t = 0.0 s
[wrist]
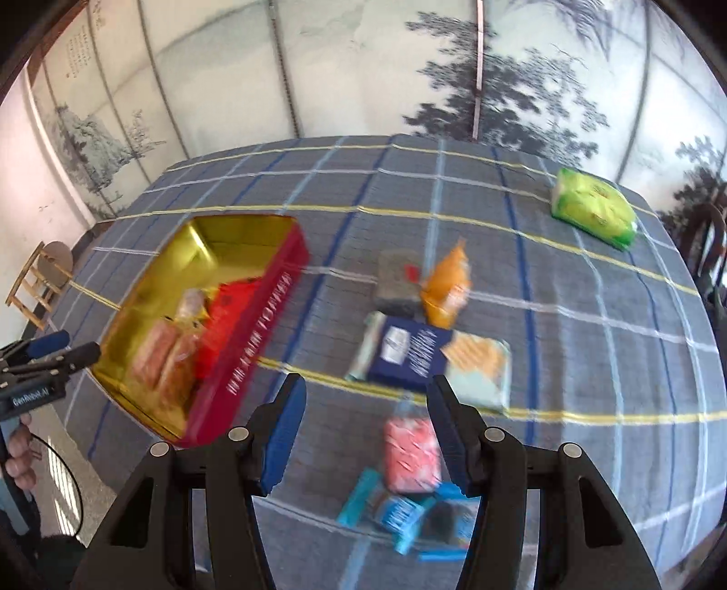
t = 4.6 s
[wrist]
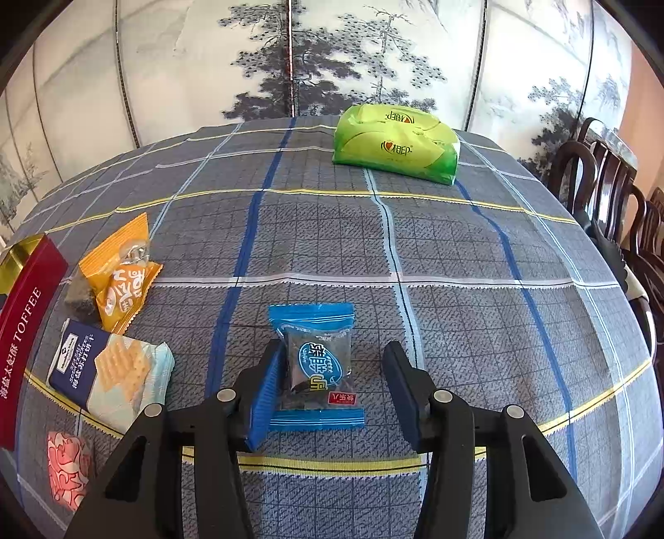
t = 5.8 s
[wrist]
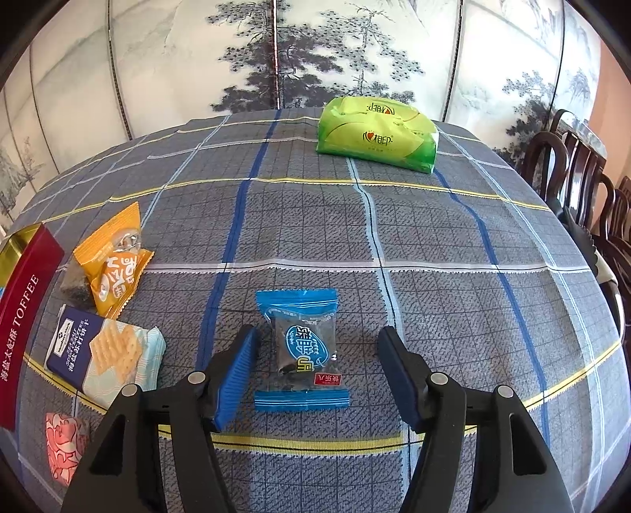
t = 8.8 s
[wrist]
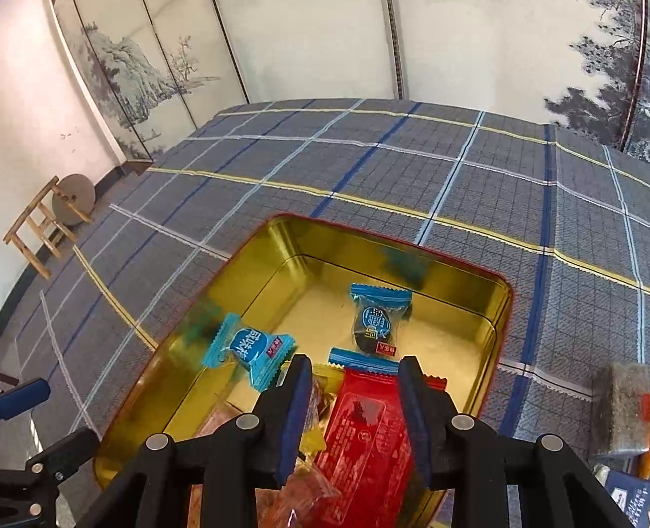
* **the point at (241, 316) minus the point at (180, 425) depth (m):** 0.047
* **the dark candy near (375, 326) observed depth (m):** 0.177
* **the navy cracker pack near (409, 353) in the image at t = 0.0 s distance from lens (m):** 0.207
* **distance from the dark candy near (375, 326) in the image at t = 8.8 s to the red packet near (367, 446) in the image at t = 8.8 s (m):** 0.070
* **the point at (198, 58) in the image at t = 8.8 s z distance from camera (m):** 0.834
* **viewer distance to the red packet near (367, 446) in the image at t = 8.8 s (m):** 0.139
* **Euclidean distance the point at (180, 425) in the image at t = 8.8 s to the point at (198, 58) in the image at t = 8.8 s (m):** 1.117
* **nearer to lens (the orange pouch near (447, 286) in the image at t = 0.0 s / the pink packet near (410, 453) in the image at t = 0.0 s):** pink packet
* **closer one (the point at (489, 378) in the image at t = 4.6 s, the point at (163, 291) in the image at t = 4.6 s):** point at (489, 378) in the image at t = 4.6 s
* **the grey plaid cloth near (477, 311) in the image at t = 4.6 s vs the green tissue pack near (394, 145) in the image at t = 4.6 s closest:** grey plaid cloth
